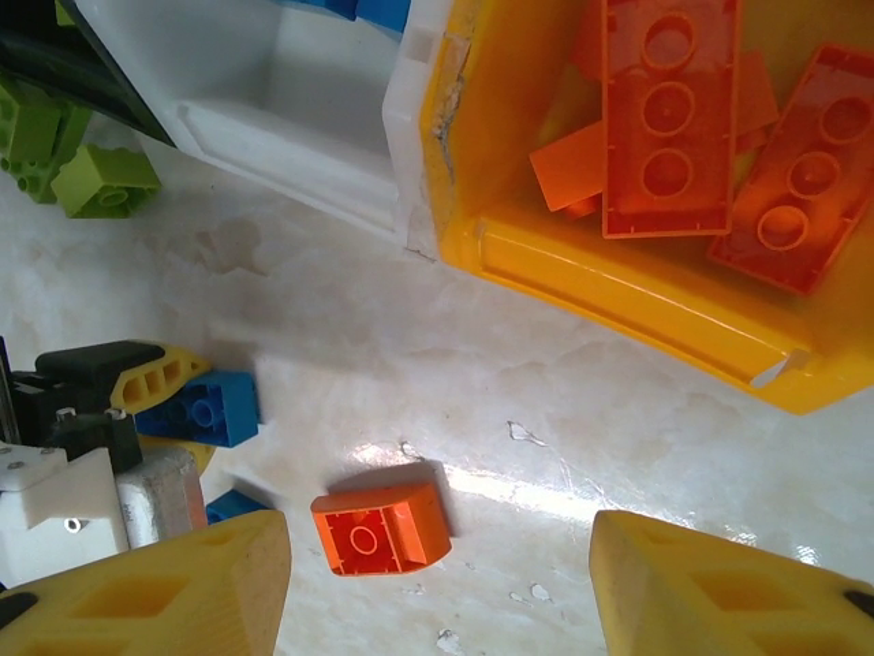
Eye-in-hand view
In the gripper's forward direction, the gap from the tips to the small blue lego at pixel column 213, row 410 measures 14.4 cm.
Relative to the jaws and in their own frame, the orange-yellow bin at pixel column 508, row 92 is 1.9 cm to the right, 6.8 cm up and 9.0 cm forward.
The orange lego at pixel column 389, row 529 lies at roughly 22.5 cm from the camera.
Compared with the jaws, the small blue lego at pixel column 213, row 410 is off to the left.
To line the gripper up with the orange lego at pixel column 389, row 529, it needs to move 2.0 cm to the left.
